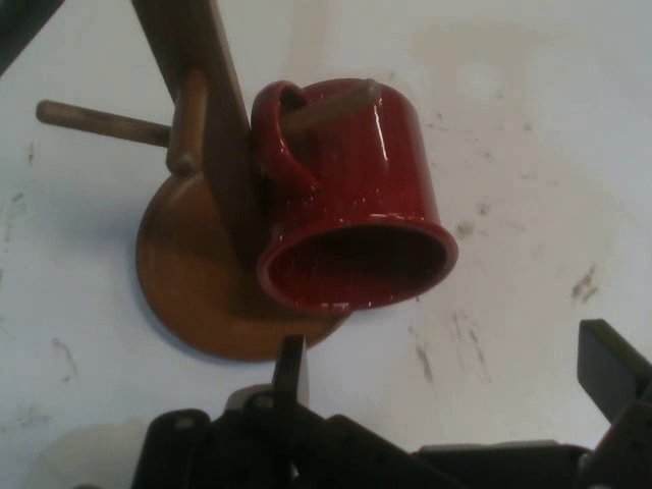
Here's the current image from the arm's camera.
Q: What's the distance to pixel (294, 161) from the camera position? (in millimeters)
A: around 265 millimeters
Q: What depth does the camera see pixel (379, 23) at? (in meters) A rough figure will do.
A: around 0.47 meters
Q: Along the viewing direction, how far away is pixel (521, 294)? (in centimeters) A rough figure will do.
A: around 38 centimeters
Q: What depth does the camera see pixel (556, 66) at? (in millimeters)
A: around 452 millimeters
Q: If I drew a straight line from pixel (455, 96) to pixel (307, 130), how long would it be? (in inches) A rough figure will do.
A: around 8 inches
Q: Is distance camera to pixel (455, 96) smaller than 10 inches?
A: no
